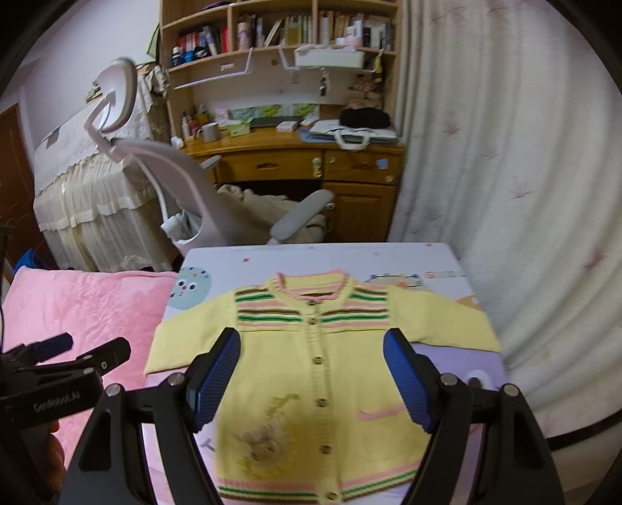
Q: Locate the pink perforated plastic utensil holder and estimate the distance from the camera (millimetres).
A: pink perforated plastic utensil holder not found
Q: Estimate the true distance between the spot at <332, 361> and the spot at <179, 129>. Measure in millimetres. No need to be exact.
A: 1430 millimetres
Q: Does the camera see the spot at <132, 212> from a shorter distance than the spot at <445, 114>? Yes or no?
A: no
